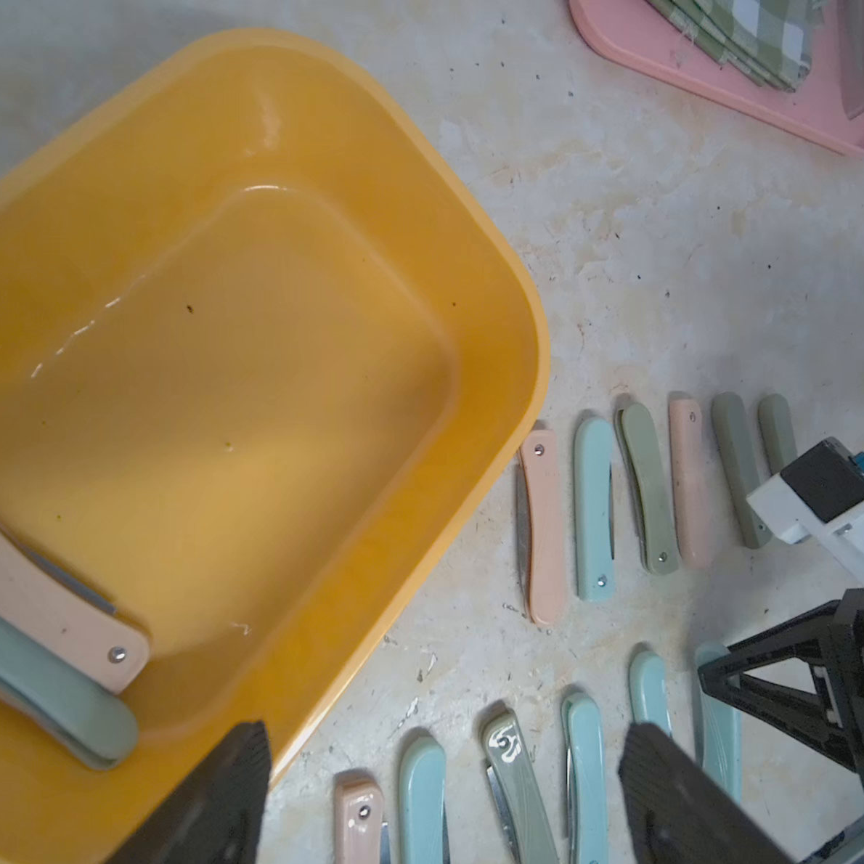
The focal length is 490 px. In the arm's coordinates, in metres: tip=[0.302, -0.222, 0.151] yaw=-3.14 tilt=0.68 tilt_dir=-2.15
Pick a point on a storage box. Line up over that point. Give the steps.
Storage box: at (382, 172)
Going straight down, the gripper lands at: (314, 607)
Gap right in the picture ~ 0.018 m
Gap up in the picture ~ 0.161 m
Picture right, in the arm's axes = (cos(yaw), sin(yaw)) = (cos(-3.14), sin(-3.14)) = (-1.000, -0.002)
Picture up, in the arm's axes = (-sin(yaw), cos(yaw)) = (0.002, -1.000)
Move = gap right * picture right + gap up * picture up = 0.018 * (-1.000, -0.002) + 0.161 * (0.002, -1.000) = (-0.018, -0.161) m
Target = tip + move = (0.302, -0.222) + (-0.018, -0.161) = (0.284, -0.383) m
Length of the move = sqrt((-0.018)**2 + (-0.161)**2) = 0.162 m
Already lined up (within 0.02 m)? 0.162 >= 0.02, so no
